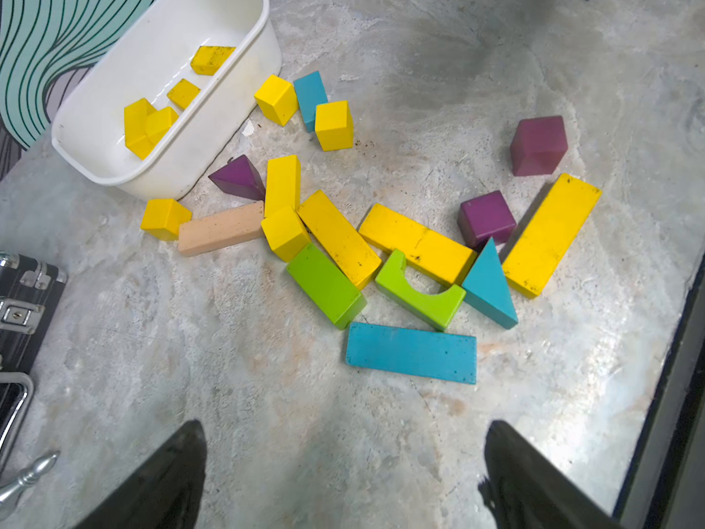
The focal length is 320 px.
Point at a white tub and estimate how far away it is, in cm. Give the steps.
Location: (210, 8)
Edge pixels: (120, 39), (235, 131)
Apparent span = sqrt((235 - 120)^2 + (131 - 39)^2) = 147 px
Physical span: about 16.8 cm
Depth = focal length * physical span / apparent span = 320 * 16.8 / 147 = 36.6 cm
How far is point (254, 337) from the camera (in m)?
0.266
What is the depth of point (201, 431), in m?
0.095
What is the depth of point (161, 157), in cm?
28.4
